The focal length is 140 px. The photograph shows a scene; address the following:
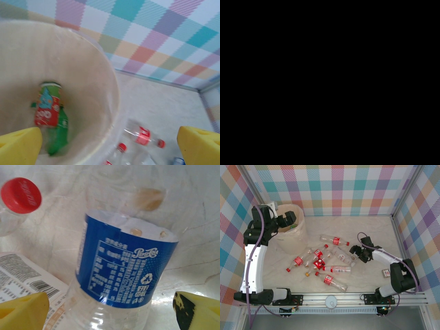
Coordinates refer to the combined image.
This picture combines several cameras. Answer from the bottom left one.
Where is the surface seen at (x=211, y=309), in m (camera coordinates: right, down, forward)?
(0.050, 0.030, 0.065)

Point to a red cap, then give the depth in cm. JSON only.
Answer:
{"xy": [21, 195], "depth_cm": 11.4}

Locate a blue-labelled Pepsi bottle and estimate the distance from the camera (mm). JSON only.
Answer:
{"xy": [123, 275], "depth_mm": 65}

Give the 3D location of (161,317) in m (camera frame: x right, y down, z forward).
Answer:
(0.049, 0.065, 0.125)

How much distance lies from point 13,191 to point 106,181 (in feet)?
0.257

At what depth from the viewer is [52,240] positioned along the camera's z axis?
167mm

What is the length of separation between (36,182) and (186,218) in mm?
163

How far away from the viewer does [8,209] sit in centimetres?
13.0

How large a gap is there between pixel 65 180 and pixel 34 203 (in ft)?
0.131

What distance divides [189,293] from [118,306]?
0.046 metres

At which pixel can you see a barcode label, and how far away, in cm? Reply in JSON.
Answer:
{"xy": [27, 277], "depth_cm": 14.2}

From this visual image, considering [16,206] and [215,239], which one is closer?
[215,239]

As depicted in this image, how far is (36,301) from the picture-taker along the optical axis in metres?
0.079

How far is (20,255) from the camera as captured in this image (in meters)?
0.179

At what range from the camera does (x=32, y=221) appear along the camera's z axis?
0.176m

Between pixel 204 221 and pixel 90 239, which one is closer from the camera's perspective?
pixel 90 239

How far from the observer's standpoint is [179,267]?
107mm

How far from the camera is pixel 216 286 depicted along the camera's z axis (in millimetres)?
98

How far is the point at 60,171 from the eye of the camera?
13.7 centimetres

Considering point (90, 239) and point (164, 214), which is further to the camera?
point (164, 214)
